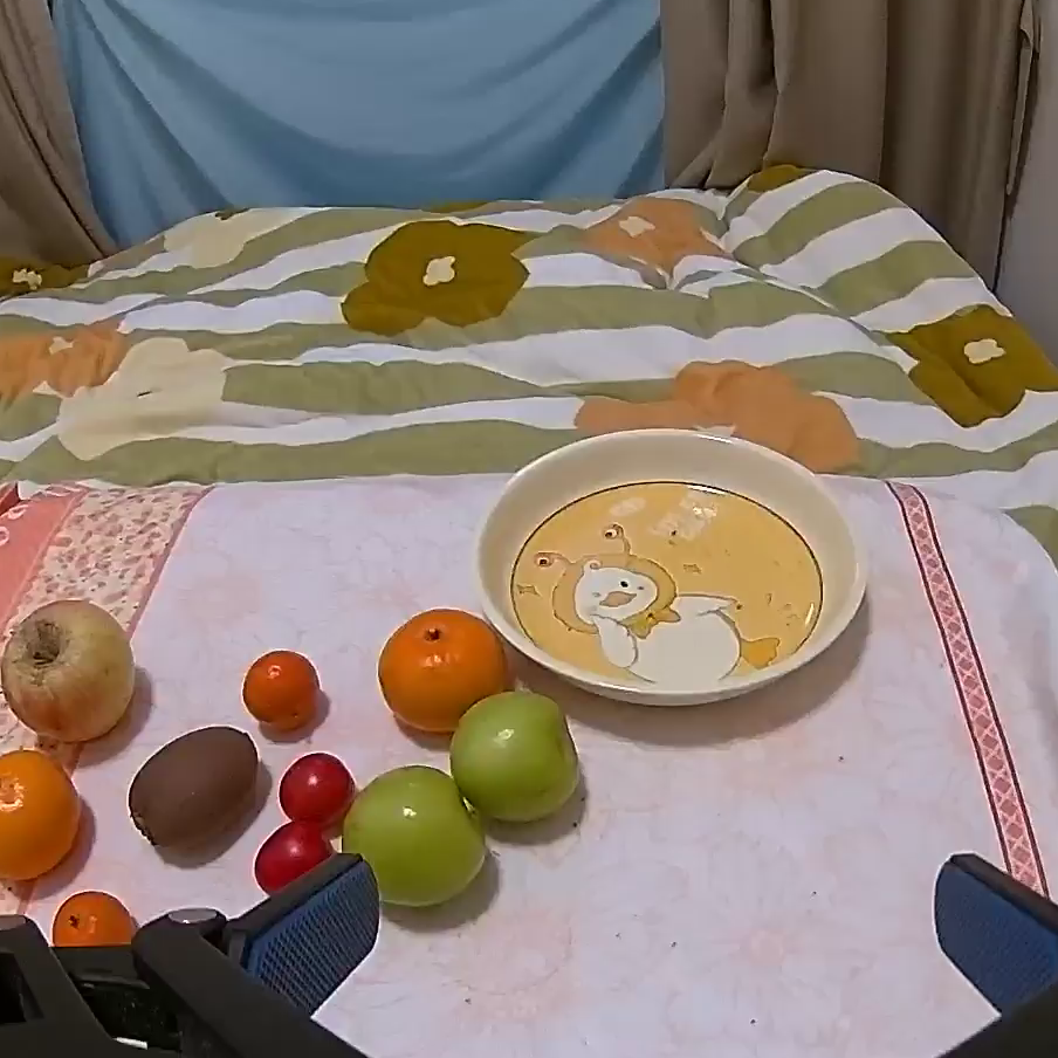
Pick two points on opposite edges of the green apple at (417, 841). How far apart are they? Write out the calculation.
True size: about 5.5 cm
Endpoints: (372, 780), (457, 893)
Size in the image = sqrt((457 - 372)^2 + (893 - 780)^2) = 141 px
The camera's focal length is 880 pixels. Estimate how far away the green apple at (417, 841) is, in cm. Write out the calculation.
Depth = focal length * true size / size in the image = 880 * 5.5 / 141 = 34.3 cm
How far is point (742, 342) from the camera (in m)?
0.945
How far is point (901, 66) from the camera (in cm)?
116.7
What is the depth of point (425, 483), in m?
0.526
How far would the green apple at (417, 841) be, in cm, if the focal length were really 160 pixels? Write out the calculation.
Depth = focal length * true size / size in the image = 160 * 5.5 / 141 = 6.2 cm
